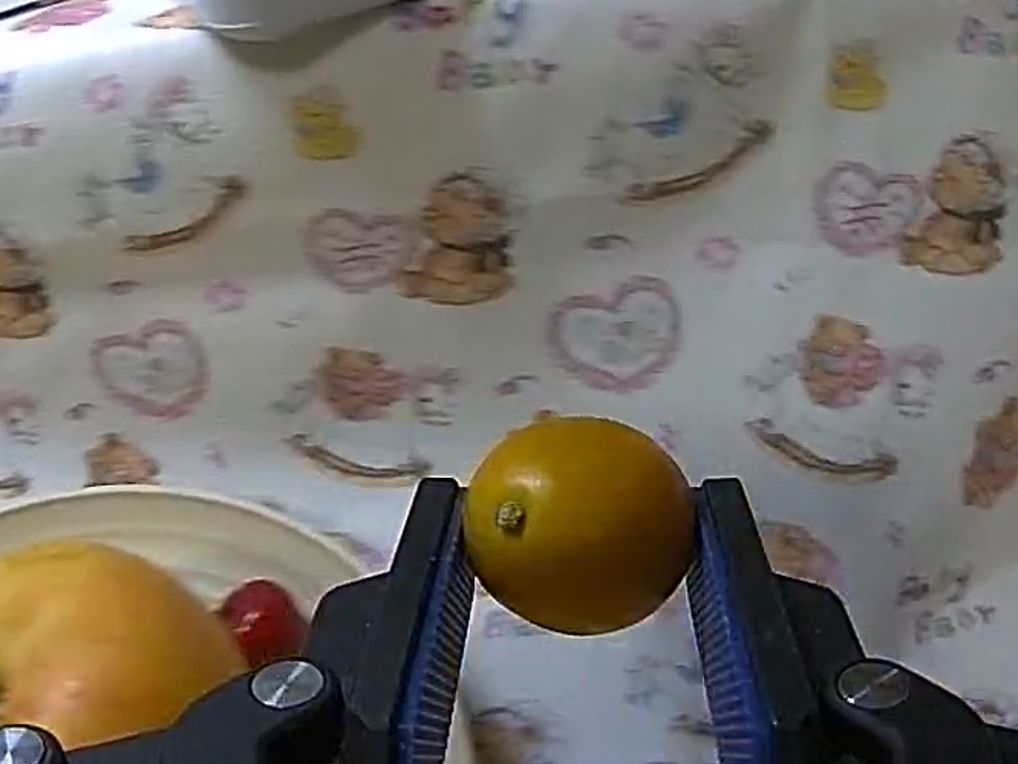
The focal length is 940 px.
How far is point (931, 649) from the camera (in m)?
0.246
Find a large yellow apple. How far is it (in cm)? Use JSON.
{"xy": [83, 643], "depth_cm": 13.0}
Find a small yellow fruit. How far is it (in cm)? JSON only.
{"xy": [576, 518], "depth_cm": 10.4}
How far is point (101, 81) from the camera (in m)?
0.208
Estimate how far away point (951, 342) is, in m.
0.239
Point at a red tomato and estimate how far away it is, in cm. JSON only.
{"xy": [261, 616], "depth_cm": 20.2}
